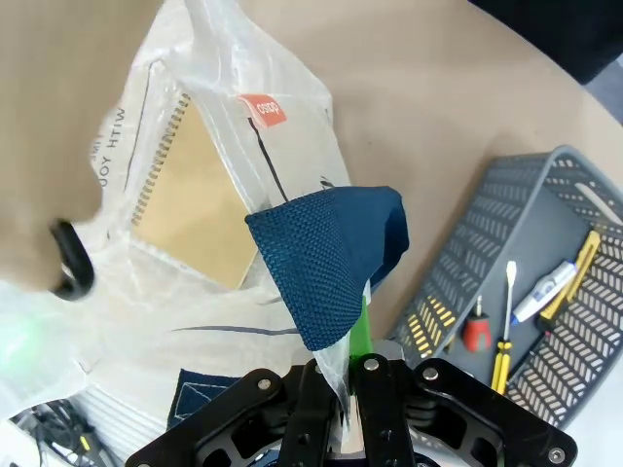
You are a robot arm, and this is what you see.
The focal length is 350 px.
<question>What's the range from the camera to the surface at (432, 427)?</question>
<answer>about 9.4 cm</answer>
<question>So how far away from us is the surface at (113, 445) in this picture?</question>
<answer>about 67.8 cm</answer>
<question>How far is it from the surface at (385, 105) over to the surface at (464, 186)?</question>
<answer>about 12.2 cm</answer>
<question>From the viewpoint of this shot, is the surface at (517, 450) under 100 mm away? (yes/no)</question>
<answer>yes</answer>
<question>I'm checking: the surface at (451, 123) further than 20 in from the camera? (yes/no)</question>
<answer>no</answer>
